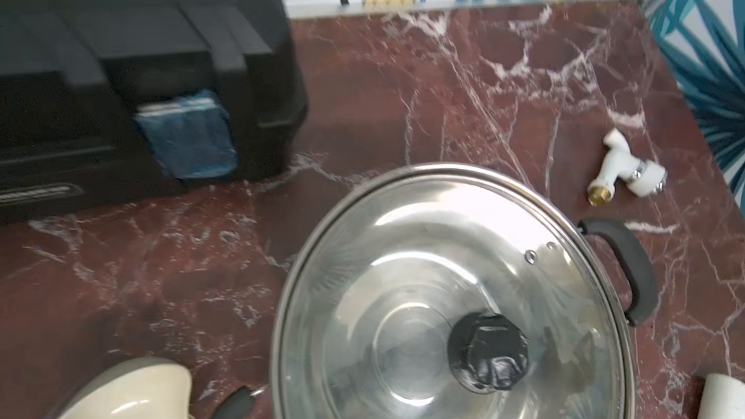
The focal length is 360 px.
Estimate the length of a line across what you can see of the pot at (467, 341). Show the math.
Actual size ≈ 25.7 cm
Opposite edges: (273, 336), (633, 403)
Apparent size = √((633 − 273)² + (403 − 336)²) = 366 px
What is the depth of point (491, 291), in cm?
36.1
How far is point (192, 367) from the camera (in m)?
0.304
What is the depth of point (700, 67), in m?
0.575
